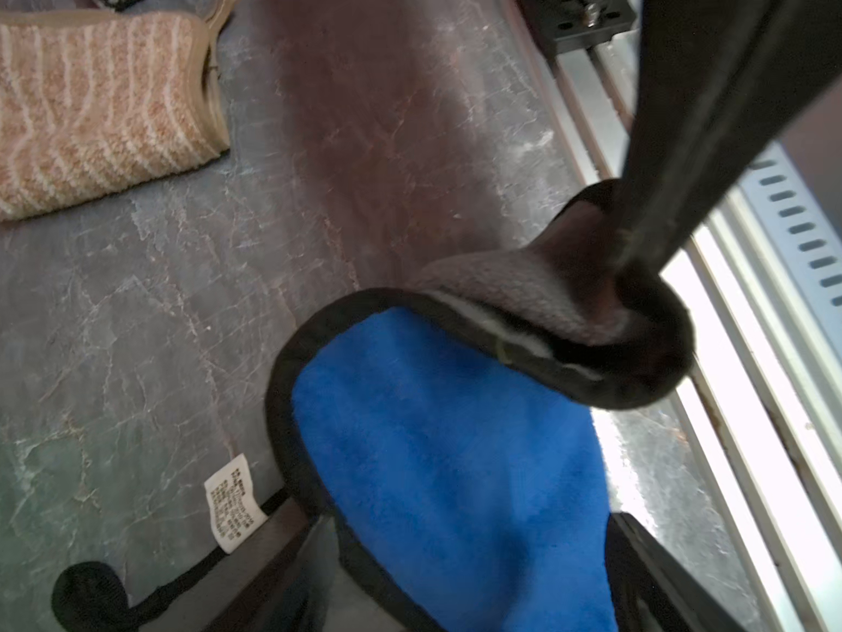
Question: Quick one: is the white label at pixel [236, 516] under 0.3 inches wide? Reply YES or NO.
Answer: NO

Question: How far away from the viewer does the white label at pixel [236, 516] sit?
Answer: 7 inches

